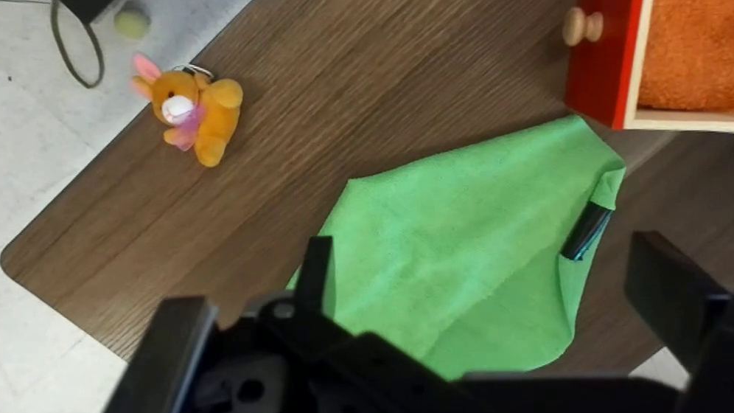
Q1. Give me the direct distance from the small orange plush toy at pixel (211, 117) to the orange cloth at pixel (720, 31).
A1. 330 mm

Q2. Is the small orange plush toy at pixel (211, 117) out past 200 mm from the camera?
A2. Yes

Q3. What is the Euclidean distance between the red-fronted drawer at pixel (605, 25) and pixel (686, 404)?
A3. 295 mm

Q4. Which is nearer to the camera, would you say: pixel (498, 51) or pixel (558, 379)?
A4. Pixel (558, 379)

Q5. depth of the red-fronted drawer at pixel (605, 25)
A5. 318 mm

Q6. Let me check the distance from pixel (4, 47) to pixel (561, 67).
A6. 1092 mm

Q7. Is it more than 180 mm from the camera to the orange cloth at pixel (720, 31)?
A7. Yes

